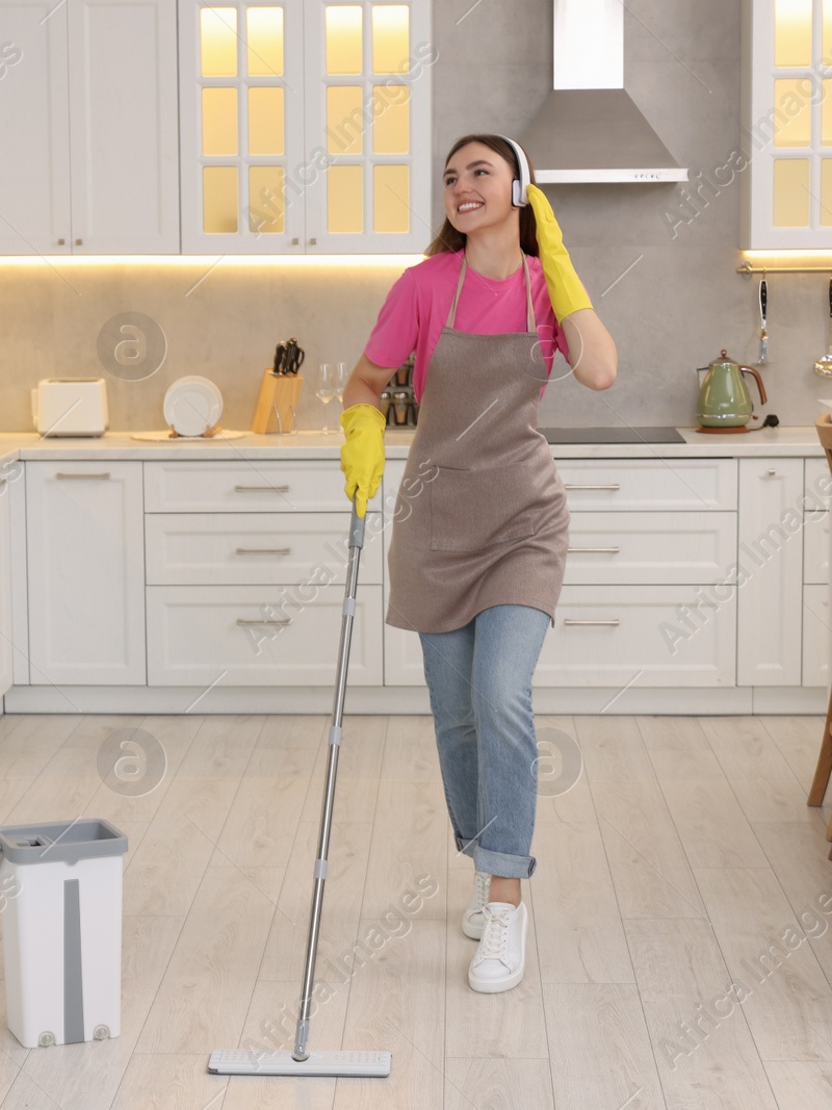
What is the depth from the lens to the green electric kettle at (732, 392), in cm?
510.2
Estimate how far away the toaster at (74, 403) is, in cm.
510.2
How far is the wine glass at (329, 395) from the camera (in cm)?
534.8
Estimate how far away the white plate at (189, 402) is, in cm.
510.9
